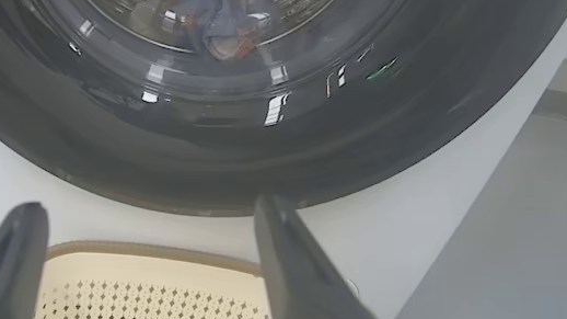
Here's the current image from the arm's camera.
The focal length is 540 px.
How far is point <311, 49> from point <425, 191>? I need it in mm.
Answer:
approx. 180 mm
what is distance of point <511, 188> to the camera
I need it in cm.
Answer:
approx. 107.2 cm
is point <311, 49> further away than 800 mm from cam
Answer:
no
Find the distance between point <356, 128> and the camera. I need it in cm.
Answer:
approx. 42.5 cm
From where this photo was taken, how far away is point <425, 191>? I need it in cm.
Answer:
approx. 52.3 cm
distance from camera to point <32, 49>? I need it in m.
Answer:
approx. 0.357 m
